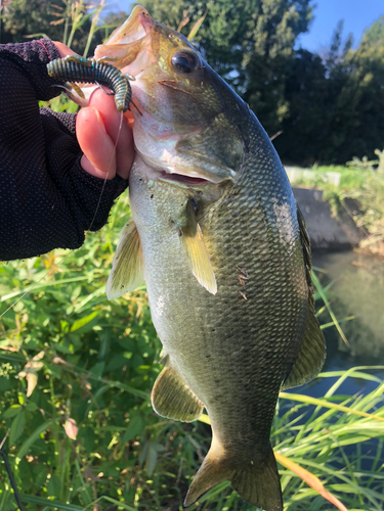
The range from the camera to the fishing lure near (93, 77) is 10.7 inches.
